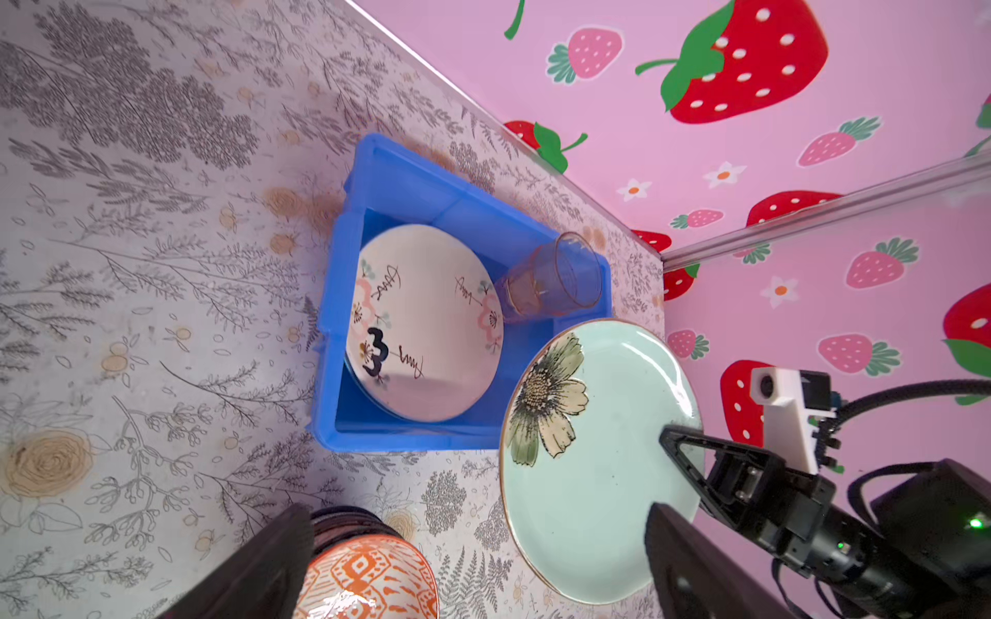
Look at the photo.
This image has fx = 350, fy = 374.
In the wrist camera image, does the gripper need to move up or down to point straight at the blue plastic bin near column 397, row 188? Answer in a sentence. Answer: Go up to aim at the blue plastic bin near column 397, row 188.
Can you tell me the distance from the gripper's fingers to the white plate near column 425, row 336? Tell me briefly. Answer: roughly 29.6 cm
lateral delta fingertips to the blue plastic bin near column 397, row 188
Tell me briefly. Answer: 8.0 cm left, approximately.
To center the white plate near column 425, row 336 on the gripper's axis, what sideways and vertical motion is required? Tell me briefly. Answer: You'd move 5.8 cm left and 9.4 cm down.
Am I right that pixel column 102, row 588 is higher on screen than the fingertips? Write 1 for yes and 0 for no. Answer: 0.
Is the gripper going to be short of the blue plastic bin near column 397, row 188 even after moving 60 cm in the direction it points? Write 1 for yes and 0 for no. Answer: 0
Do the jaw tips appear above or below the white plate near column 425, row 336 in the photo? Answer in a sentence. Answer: The jaw tips appear below the white plate near column 425, row 336 in the photo.
